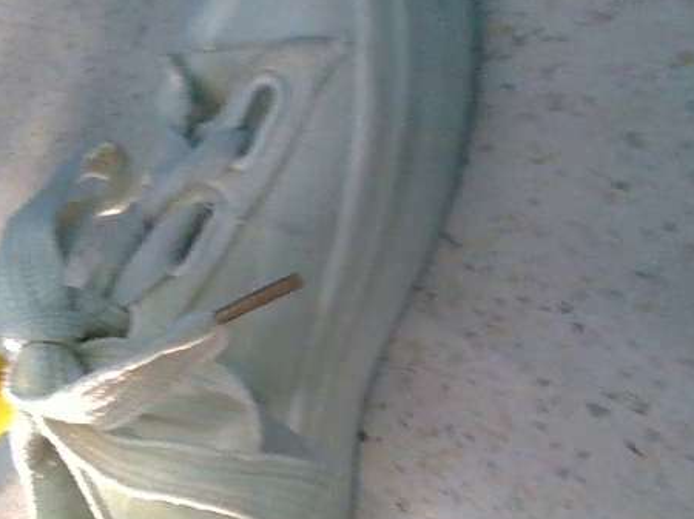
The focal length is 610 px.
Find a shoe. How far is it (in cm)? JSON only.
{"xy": [316, 87], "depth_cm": 13.9}
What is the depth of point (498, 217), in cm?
16.3
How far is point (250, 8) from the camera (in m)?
0.147
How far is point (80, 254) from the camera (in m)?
0.151
